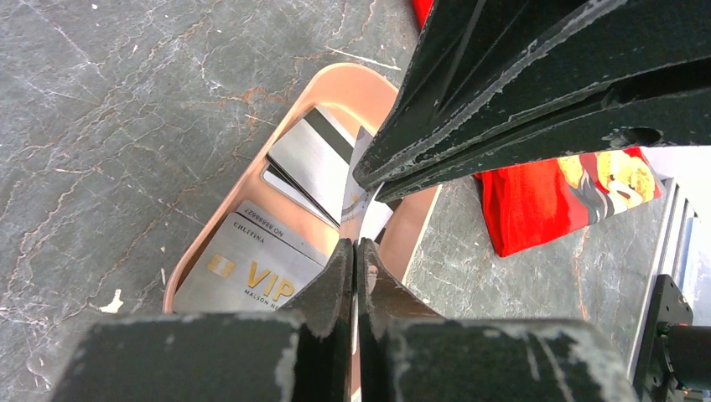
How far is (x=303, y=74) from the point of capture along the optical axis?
0.819 ft

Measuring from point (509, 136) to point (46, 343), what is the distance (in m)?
0.191

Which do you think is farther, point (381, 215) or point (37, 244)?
point (381, 215)

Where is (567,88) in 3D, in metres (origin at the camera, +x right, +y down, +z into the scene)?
(0.043, -0.024, 0.076)

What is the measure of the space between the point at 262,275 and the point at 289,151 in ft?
0.247

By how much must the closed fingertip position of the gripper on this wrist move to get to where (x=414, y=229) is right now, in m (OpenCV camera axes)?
(0.034, -0.002, 0.068)

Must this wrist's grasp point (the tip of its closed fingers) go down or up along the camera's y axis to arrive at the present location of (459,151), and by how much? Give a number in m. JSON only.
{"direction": "up", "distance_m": 0.033}

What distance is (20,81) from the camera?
16.6 cm

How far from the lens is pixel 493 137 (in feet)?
0.317

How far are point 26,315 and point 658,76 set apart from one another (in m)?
0.221

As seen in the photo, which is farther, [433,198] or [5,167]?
[433,198]

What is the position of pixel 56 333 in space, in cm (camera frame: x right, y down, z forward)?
(-12.7, 5.5, 15.0)

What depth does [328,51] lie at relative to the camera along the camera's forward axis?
0.875 ft

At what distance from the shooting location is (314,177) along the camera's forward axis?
221 millimetres

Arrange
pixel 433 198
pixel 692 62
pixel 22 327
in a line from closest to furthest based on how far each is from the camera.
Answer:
pixel 692 62, pixel 22 327, pixel 433 198

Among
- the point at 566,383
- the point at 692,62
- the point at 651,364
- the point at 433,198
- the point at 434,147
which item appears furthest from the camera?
the point at 651,364

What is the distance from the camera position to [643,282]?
430 millimetres

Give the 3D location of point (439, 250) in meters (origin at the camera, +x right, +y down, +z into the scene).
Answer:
(0.059, 0.037, 0.273)

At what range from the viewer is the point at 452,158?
4.19 inches

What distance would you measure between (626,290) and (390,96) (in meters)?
0.369

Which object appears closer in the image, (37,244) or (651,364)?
(37,244)

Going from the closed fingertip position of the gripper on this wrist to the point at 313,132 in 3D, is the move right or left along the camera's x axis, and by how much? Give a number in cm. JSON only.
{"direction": "left", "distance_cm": 2.8}

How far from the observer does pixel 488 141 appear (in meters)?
0.098

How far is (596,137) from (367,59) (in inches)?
9.02

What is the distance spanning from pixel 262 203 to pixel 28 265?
103 millimetres

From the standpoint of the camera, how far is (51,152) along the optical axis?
0.541 ft

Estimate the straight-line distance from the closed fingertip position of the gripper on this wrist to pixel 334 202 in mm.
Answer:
77
